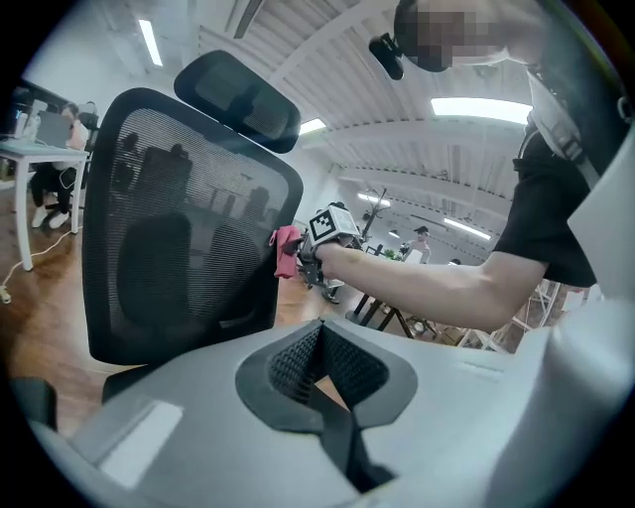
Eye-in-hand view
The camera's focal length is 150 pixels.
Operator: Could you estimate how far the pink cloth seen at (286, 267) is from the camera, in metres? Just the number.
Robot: 0.383
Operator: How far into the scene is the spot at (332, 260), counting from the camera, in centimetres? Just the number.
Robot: 27.4
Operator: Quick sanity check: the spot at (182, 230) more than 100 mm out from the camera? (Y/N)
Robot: Y
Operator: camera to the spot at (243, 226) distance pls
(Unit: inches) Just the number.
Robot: 12.8
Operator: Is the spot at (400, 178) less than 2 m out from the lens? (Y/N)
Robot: N
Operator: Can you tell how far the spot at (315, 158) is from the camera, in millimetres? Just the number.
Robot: 4023
